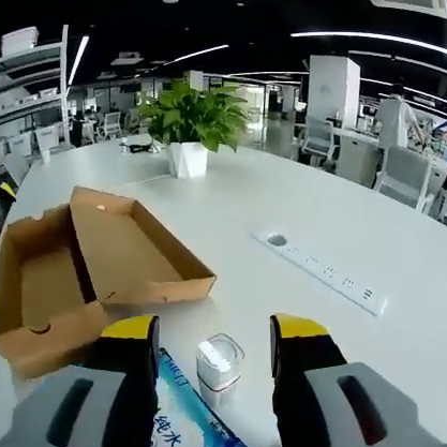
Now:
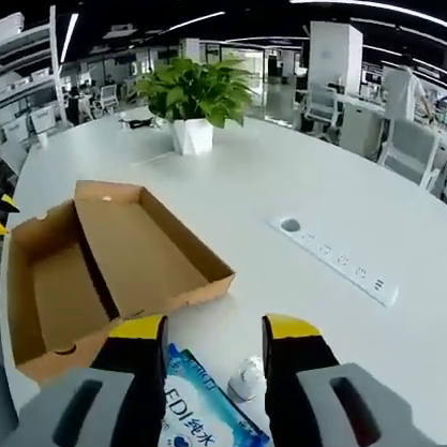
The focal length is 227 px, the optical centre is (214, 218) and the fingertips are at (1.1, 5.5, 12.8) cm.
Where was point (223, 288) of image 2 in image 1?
[204, 291]
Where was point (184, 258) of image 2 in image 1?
[171, 267]
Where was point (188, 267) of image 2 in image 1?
[173, 274]
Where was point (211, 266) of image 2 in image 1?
[194, 271]
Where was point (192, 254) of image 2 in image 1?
[178, 263]
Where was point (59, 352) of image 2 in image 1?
[34, 330]
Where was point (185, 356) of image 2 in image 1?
[161, 353]
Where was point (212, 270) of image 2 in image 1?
[194, 275]
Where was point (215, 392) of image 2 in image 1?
[187, 390]
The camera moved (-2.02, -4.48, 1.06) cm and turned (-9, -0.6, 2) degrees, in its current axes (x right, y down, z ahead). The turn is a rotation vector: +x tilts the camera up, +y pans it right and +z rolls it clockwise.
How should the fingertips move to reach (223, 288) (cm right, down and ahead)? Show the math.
In image 1: (204, 291)
Lens distortion: small
Without the rotation = (204, 291) rotated by (9, 0.6, -2) degrees = (209, 253)
Parallax in y = 253 - 288 = -35 px
Pixels from centre = 253 - 218 = 35 px
Depth = (focal length × move down - pixels from centre × move ahead) / parallax = (227 × (-4.48) - 35 × 1.06) / (-35) = (-1016.96 - 37.1) / (-35) = -1054.06 / (-35) = 30.1 cm
Right of the camera ≈ 1.3 cm
Down from the camera ≈ 9.7 cm
From the fingertips = (right, down, depth) - fingertips = (1.3, 9.7, 30.1) - (1.1, 5.5, 12.8) = (0.2, 4.2, 17.3) cm
Is that point where the fingertips would close? no
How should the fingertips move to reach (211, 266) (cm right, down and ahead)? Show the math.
In image 1: (194, 271)
Lens distortion: small
Without the rotation = (194, 271) rotated by (9, 0.6, -2) degrees = (198, 235)
Parallax in y = 235 - 266 = -31 px
Pixels from centre = 235 - 218 = 17 px
Depth = (focal length × move down - pixels from centre × move ahead) / parallax = (227 × (-4.48) - 17 × 1.06) / (-31) = (-1016.96 - 18.02) / (-31) = -1034.98 / (-31) = 33.4 cm
Right of the camera = (x - centre x) × depth / focal length = (211 - 214) × 33.4 / 227 = -0.4 cm
Down from the camera = (y - centre y) × depth / focal length = (266 - 218) × 33.4 / 227 = 7.1 cm
From the fingertips = (right, down, depth) - fingertips = (-0.4, 7.1, 33.4) - (1.1, 5.5, 12.8) = (-1.5, 1.6, 20.6) cm
Is that point where the fingertips would close? no
